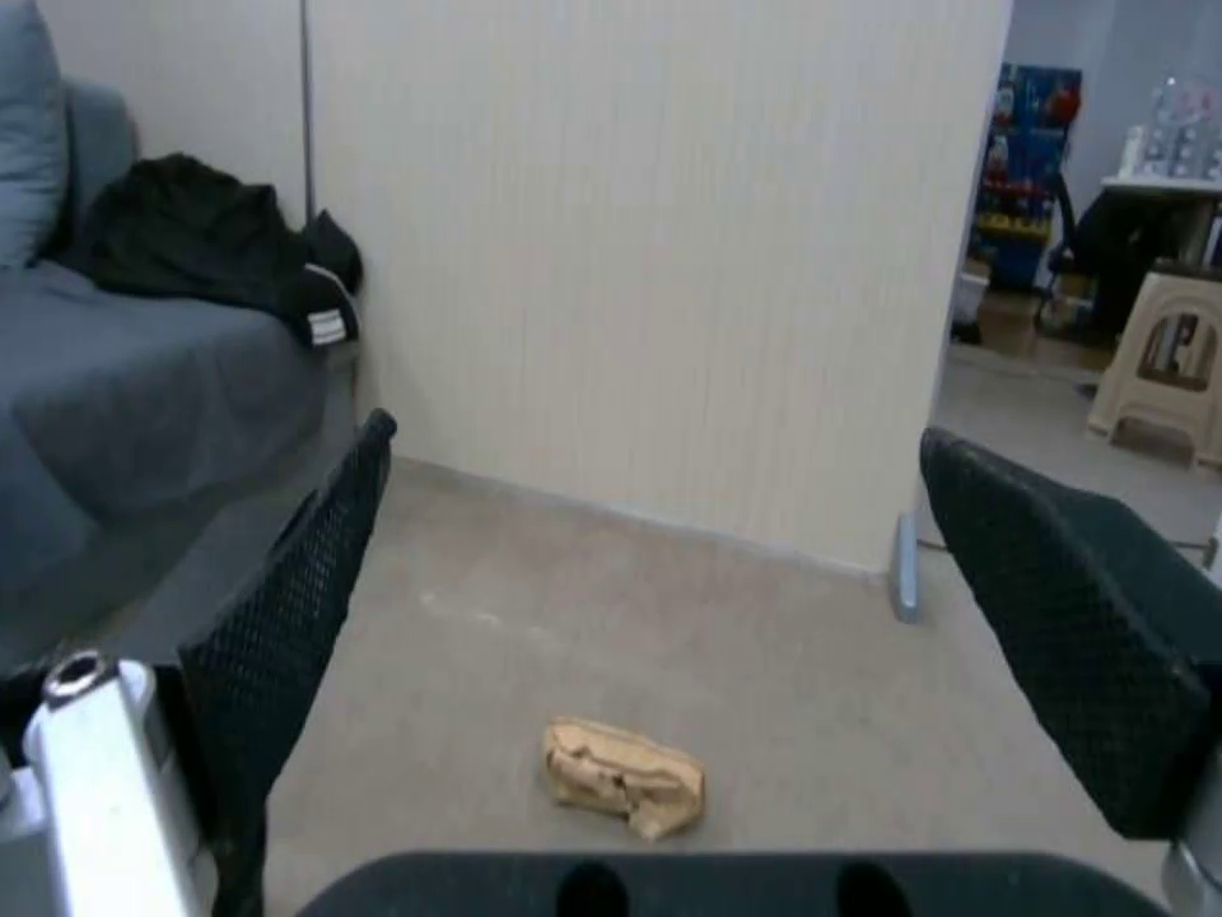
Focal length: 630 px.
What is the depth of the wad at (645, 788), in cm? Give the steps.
Actual size ≈ 18.4 cm
Opposite edges: (543, 745), (702, 812)
Size in the image = √((702 − 543)² + (812 − 745)²) = 173 px
Distance = focal length × actual size ÷ size in the image = 630 × 18.4 ÷ 173 = 67.0 cm
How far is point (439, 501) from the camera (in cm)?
127.3
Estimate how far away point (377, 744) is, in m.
0.743
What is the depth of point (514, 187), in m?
1.218
